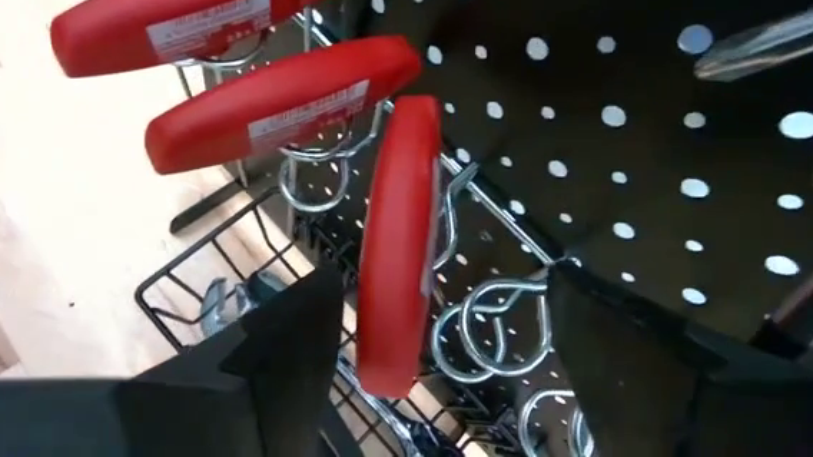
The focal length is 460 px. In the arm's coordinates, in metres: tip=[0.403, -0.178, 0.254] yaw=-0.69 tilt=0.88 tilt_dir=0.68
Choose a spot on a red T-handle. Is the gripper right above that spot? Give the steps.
Red T-handle: at (395, 298)
Going straight down, the gripper lands at: (335, 393)
Gap right in the image ≈ -0.014 m, ignoring height (the point only appears right of the landing spot because of the viewpoint)
Gap up in the image ≈ -0.008 m, ignoring height (the point only appears above the landing spot because of the viewpoint)
Image right, in the arm's axes = (cos(yaw), sin(yaw)) = (cos(-0.69), sin(-0.69)) = (0.771, -0.637)
Image up, in the arm's axes = (-sin(yaw), cos(yaw)) = (0.637, 0.771)
Move = gap right * image right + gap up * image up = -0.014 * (0.771, -0.637) + (-0.008) * (0.637, 0.771) = (-0.016, 0.003) m
Target = tip + move = (0.403, -0.178) + (-0.016, 0.003) = (0.387, -0.175) m
Length of the move = sqrt((-0.016)^2 + 0.003^2) = 0.016 m
Lined up (within 0.02 m)? 0.016 < 0.02, so yes
